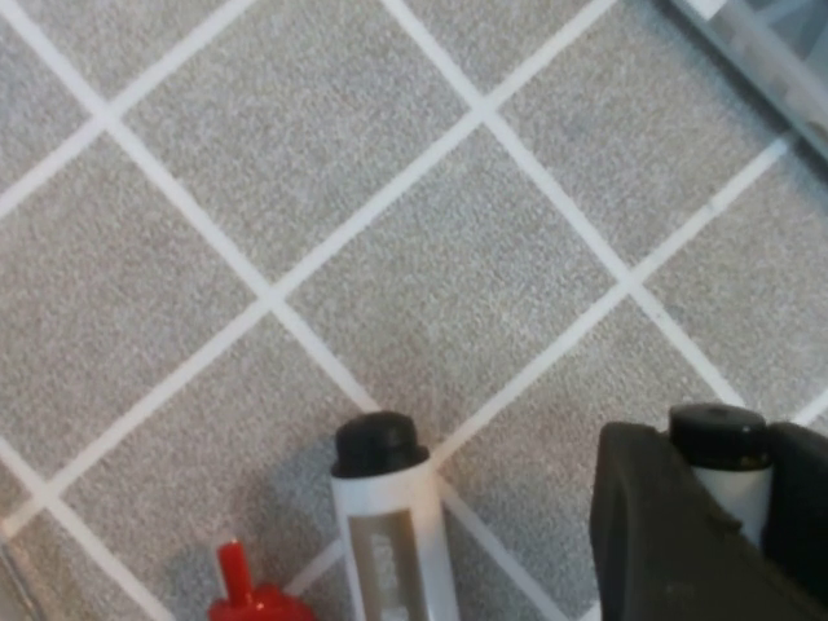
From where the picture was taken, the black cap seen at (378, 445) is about 5 in away.
